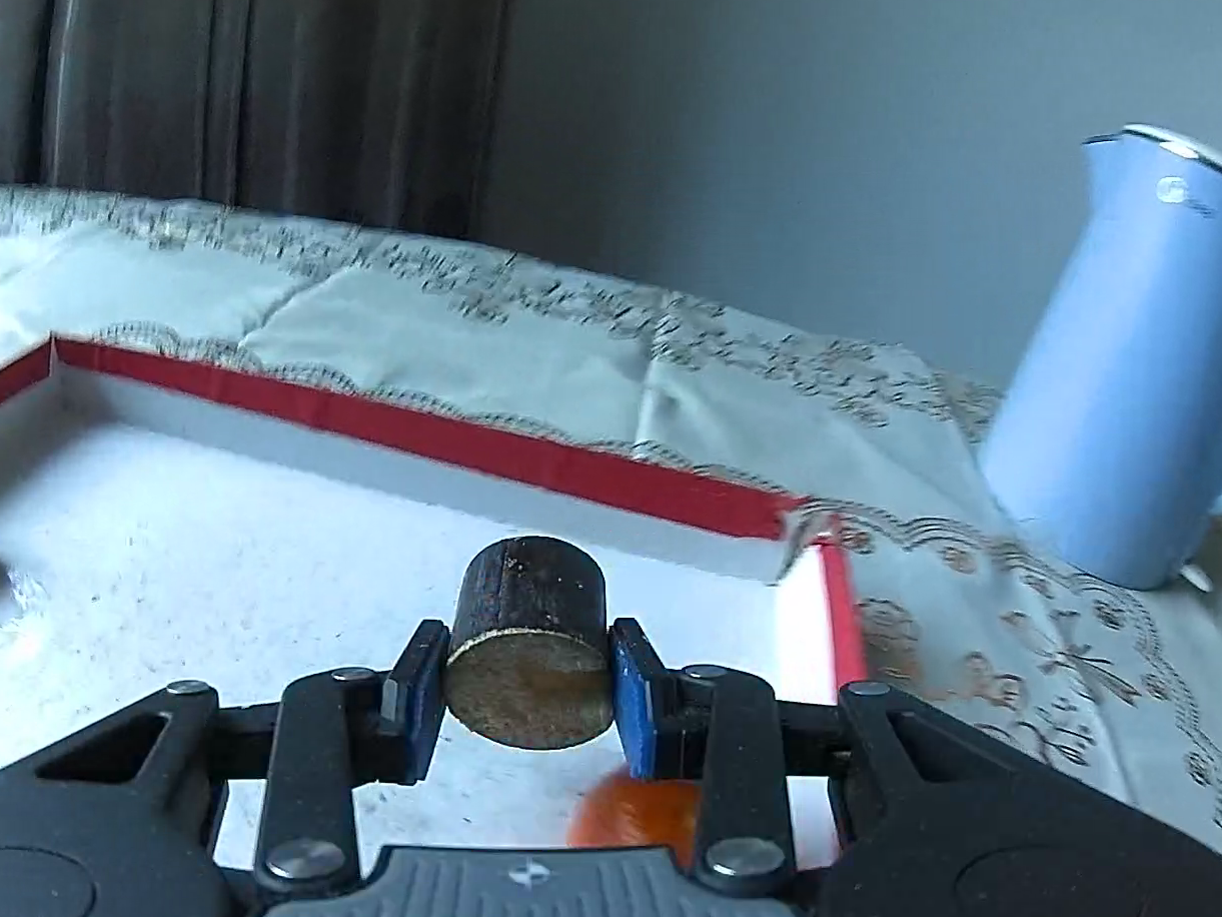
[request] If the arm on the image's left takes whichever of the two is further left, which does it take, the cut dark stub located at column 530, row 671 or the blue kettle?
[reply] The cut dark stub
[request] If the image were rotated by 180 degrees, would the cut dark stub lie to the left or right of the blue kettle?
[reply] Right
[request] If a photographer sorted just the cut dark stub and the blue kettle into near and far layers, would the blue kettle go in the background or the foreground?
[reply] The background
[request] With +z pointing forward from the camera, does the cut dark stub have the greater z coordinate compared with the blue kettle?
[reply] No
